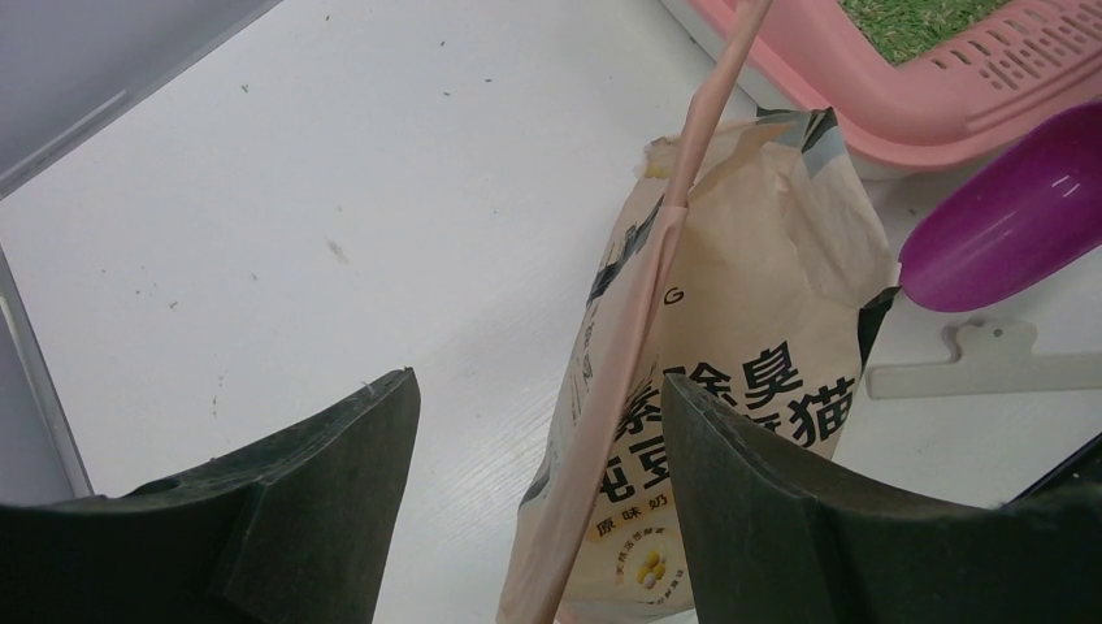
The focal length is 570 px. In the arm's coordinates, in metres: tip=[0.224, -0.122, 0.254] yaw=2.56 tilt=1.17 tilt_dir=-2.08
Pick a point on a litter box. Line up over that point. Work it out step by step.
Litter box: pixel (935, 111)
Spot straight below the gripper: (615, 440)
Offset right in the image ≈ 0.187 m
Offset up in the image ≈ 0.172 m
Image right, in the arm's axes = (cos(yaw), sin(yaw)) = (cos(2.56), sin(2.56)) = (-0.836, 0.549)
Image up, in the arm's axes = (-sin(yaw), cos(yaw)) = (-0.549, -0.836)
Move = offset right × image right + offset up × image up = 0.187 × (-0.836, 0.549) + 0.172 × (-0.549, -0.836) = (-0.251, -0.041) m
Goal = tip + move = (0.224, -0.122) + (-0.251, -0.041) = (-0.027, -0.163) m
Distance to move = √((-0.251)² + (-0.041)²) = 0.254 m
Lined up before moving (within 0.02 m)? 0.254 ≥ 0.02, so no
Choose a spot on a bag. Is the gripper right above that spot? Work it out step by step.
Bag: pixel (747, 312)
Spot straight below the gripper: (615, 440)
Offset right in the image ≈ 0.060 m
Offset up in the image ≈ 0.029 m
Image right, in the arm's axes = (cos(yaw), sin(yaw)) = (cos(2.56), sin(2.56)) = (-0.836, 0.549)
Image up, in the arm's axes = (-sin(yaw), cos(yaw)) = (-0.549, -0.836)
Move = offset right × image right + offset up × image up = 0.060 × (-0.836, 0.549) + 0.029 × (-0.549, -0.836) = (-0.066, 0.009) m
Goal = tip + move = (0.224, -0.122) + (-0.066, 0.009) = (0.158, -0.113) m
Distance to move = √((-0.066)² + 0.009²) = 0.067 m
Lined up (within 0.02 m)? 0.067 ≥ 0.02, so no
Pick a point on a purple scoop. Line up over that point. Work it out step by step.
Purple scoop: pixel (1015, 224)
Spot straight below the gripper: (615, 440)
Offset right in the image ≈ 0.201 m
Offset up in the image ≈ 0.093 m
Image right, in the arm's axes = (cos(yaw), sin(yaw)) = (cos(2.56), sin(2.56)) = (-0.836, 0.549)
Image up, in the arm's axes = (-sin(yaw), cos(yaw)) = (-0.549, -0.836)
Move = offset right × image right + offset up × image up = 0.201 × (-0.836, 0.549) + 0.093 × (-0.549, -0.836) = (-0.219, 0.033) m
Goal = tip + move = (0.224, -0.122) + (-0.219, 0.033) = (0.005, -0.089) m
Distance to move = √((-0.219)² + 0.033²) = 0.221 m
Lined up before moving (within 0.02 m)? 0.221 ≥ 0.02, so no
